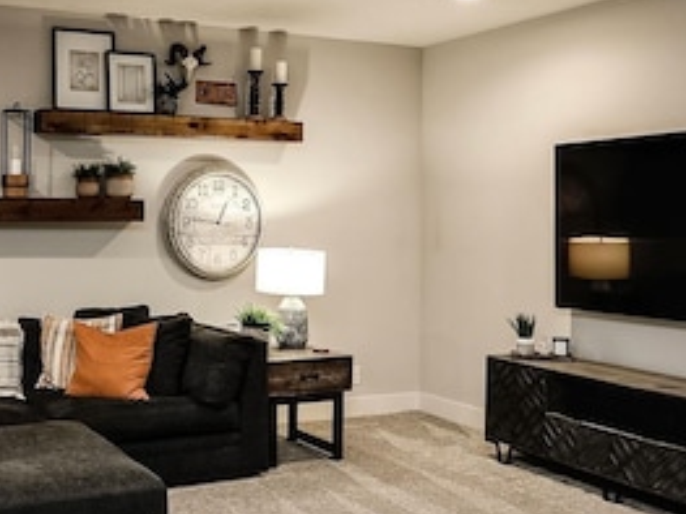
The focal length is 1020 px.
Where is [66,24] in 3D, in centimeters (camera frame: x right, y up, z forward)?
(-159, 133, 582)

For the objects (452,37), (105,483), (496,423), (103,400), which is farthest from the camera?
(452,37)

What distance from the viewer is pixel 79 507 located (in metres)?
3.42

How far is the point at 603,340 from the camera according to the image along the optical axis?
5821 millimetres

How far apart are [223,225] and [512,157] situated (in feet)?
5.94

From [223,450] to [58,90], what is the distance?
2.27 m

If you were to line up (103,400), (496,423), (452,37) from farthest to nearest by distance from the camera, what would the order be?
(452,37), (496,423), (103,400)

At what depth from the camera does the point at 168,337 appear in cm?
535

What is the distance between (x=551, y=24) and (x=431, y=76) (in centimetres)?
113

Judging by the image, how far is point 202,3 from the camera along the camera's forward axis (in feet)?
18.6

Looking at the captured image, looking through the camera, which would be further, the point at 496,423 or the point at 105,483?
the point at 496,423

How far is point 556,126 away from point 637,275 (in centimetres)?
112

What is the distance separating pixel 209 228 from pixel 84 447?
2605 millimetres

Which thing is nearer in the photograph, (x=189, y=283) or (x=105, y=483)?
(x=105, y=483)

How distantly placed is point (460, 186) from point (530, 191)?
67cm

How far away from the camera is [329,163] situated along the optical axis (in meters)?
6.85

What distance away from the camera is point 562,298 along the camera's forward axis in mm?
5945

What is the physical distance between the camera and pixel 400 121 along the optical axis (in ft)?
23.5

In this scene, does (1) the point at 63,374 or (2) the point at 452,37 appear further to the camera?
(2) the point at 452,37

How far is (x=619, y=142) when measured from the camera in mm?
5564

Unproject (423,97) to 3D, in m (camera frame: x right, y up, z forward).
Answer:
(0.53, 1.08, 7.22)

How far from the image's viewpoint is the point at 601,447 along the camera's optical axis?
5.15 meters

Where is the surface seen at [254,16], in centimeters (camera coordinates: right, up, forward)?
(-53, 139, 605)
